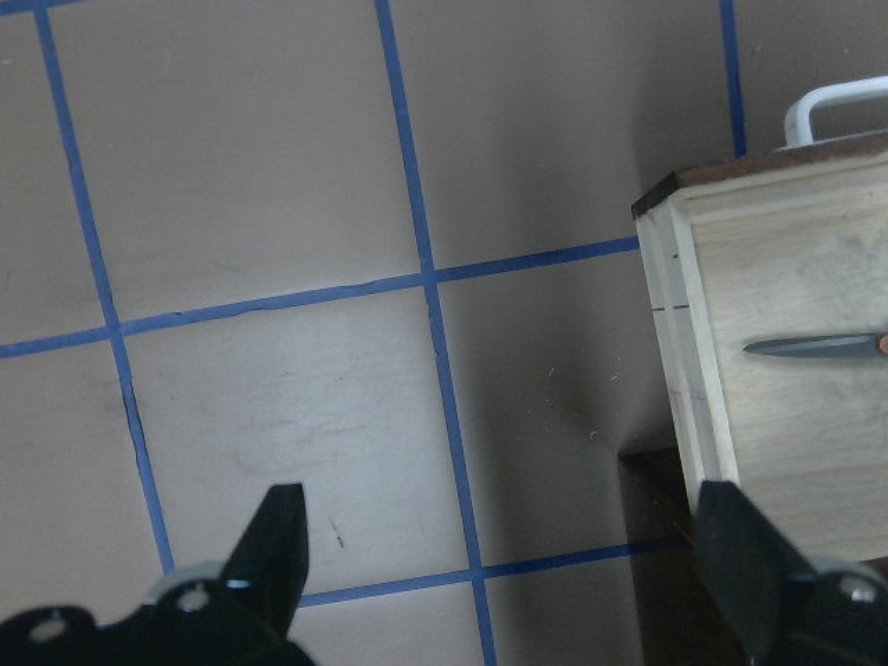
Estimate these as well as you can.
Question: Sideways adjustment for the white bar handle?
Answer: Roughly 19.8 cm to the right for the white bar handle.

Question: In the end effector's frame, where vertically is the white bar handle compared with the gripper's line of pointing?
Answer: 12.5 cm up relative to the gripper axis.

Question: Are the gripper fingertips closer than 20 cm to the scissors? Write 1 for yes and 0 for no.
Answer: 0

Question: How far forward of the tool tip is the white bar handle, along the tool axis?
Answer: Roughly 21.1 cm ahead of the tips.

